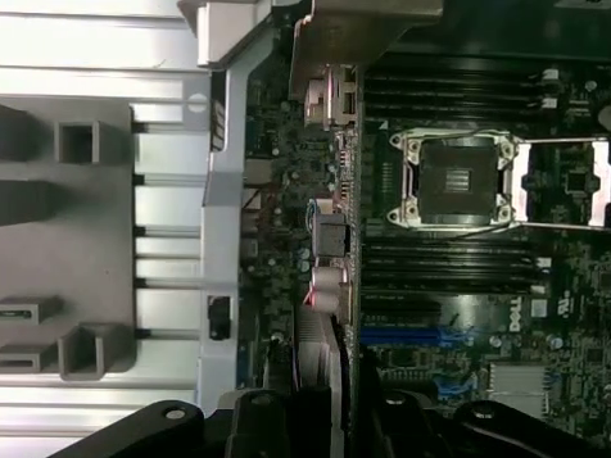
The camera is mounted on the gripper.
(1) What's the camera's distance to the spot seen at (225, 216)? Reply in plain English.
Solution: In camera coordinates, the spot seen at (225, 216) has a depth of 0.22 meters.
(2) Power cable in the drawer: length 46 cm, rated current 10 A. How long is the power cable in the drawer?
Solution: The power cable in the drawer is 46 cm long.
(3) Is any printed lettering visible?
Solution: Yes, on the circuit board.
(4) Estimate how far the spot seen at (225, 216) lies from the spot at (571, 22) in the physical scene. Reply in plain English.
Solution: The distance from the spot at (571, 22) to the spot seen at (225, 216) is 0.23 meters.
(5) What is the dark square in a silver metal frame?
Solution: A processor socket.
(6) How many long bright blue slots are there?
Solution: There is one long bright blue slot.
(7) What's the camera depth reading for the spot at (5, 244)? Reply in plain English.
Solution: The camera sees the spot at (5, 244) at a depth of 0.37 meters.
